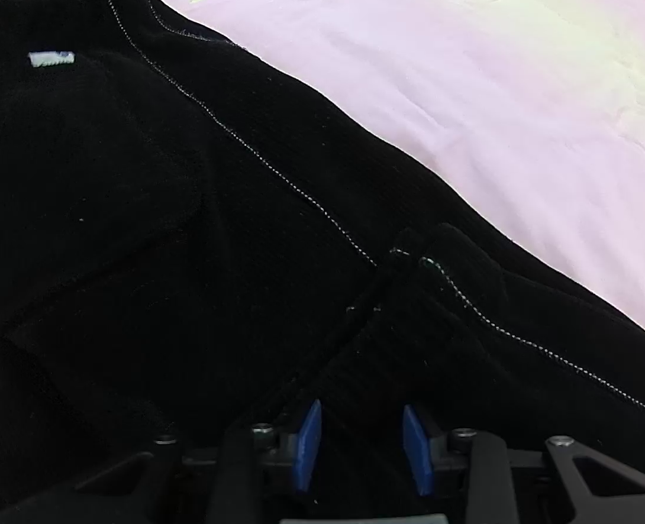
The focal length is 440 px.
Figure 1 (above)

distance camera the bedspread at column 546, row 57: It's about 33.8 centimetres away.
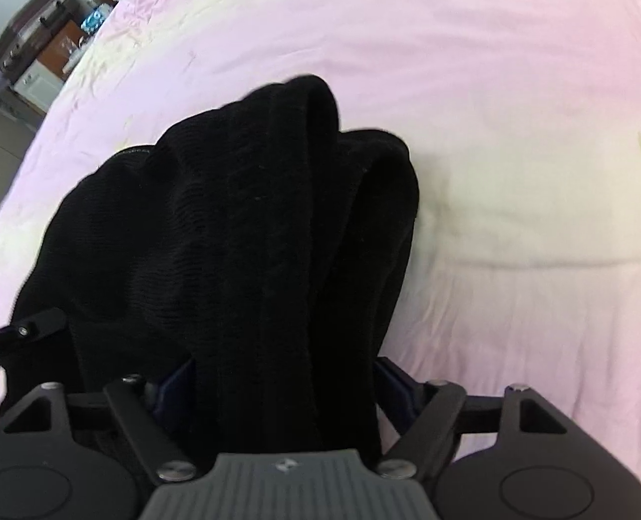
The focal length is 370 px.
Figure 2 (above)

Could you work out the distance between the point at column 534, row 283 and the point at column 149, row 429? I get 15.8 centimetres.
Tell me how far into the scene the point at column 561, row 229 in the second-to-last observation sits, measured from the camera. 23.7 centimetres, roughly.
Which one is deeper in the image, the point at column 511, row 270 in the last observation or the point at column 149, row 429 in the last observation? The point at column 511, row 270 in the last observation, I'd say.
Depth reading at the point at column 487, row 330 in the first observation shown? 16.4 centimetres or so.
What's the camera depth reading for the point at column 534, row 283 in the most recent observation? Maybe 14.8 centimetres.
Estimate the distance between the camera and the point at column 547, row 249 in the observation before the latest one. It's 22.8 centimetres away.
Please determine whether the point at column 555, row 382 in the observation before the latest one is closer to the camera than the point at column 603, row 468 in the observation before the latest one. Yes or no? no
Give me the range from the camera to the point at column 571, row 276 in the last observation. It's 14.0 centimetres away.
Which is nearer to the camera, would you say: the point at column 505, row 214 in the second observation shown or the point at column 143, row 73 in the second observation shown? The point at column 505, row 214 in the second observation shown is closer.
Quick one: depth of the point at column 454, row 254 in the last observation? Depth: 17.1 centimetres.
